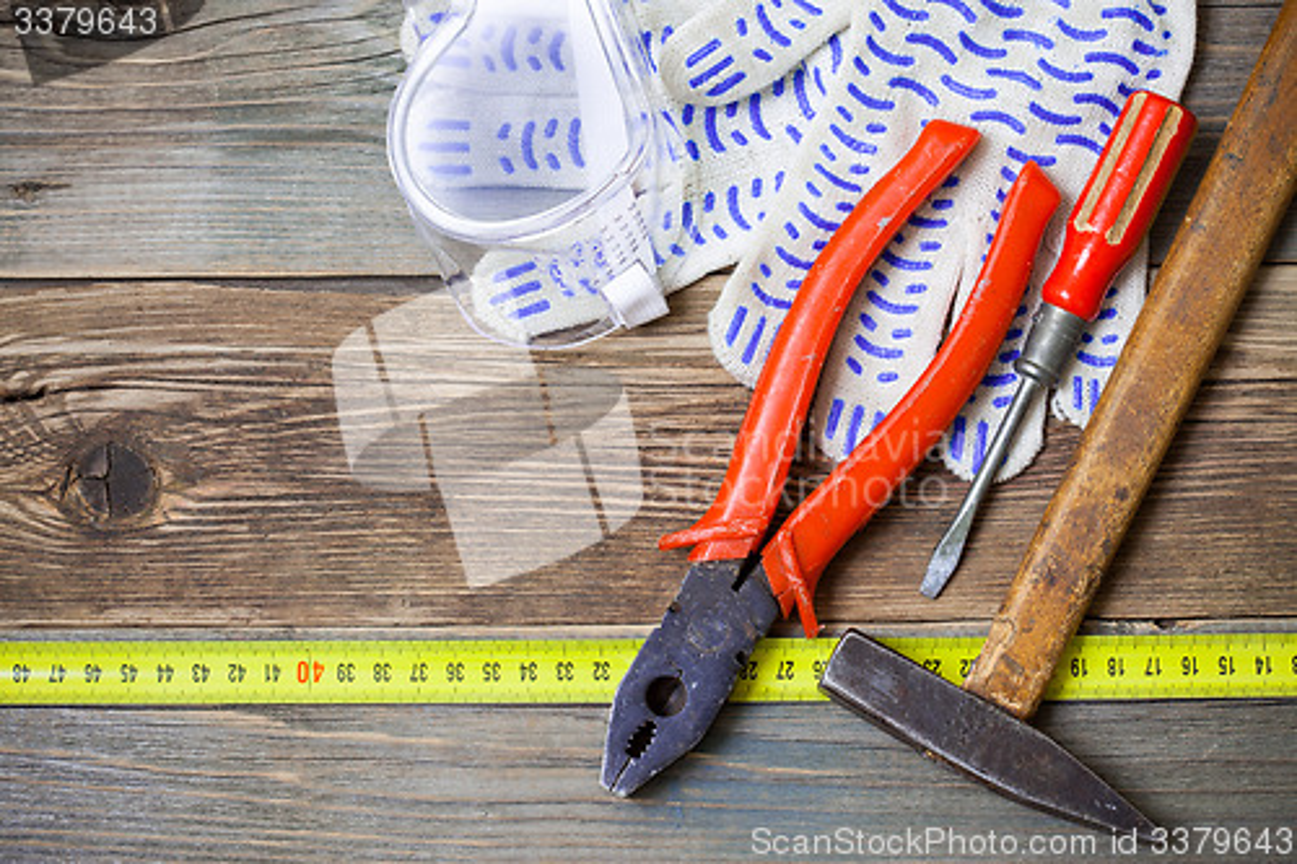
Need depth of the pliers jaw from the camera. Report lengths in cm. Leave out the unit.

43

Need depth of the screwdriver from the camera. Report lengths in cm. Leave out the unit.

43

Need depth of the metal hammer head from the camera. Report lengths in cm. Leave out the unit.

42

